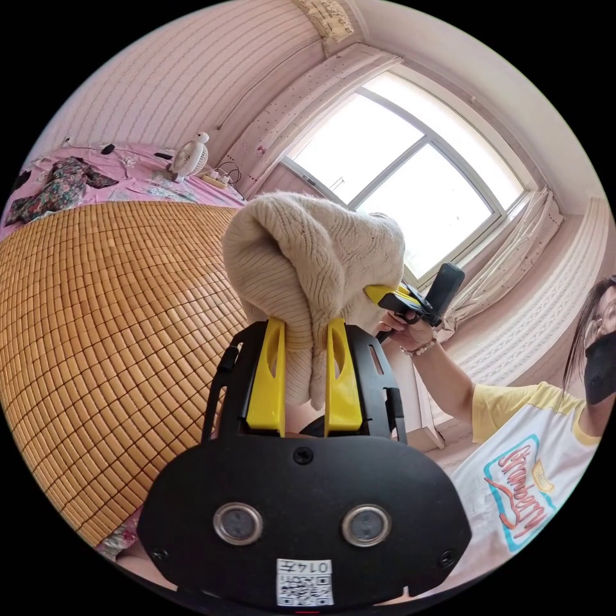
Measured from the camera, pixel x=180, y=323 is 0.42m away.
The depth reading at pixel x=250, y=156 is 1.61m.
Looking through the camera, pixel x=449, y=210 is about 1.46m away.
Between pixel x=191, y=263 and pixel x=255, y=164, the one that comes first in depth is pixel x=191, y=263.
